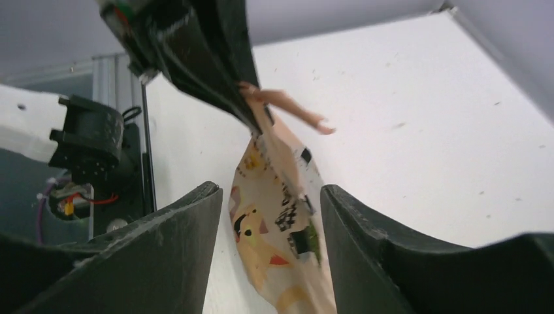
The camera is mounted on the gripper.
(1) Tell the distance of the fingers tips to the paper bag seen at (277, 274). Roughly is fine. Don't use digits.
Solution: One hundred fifty-five millimetres.
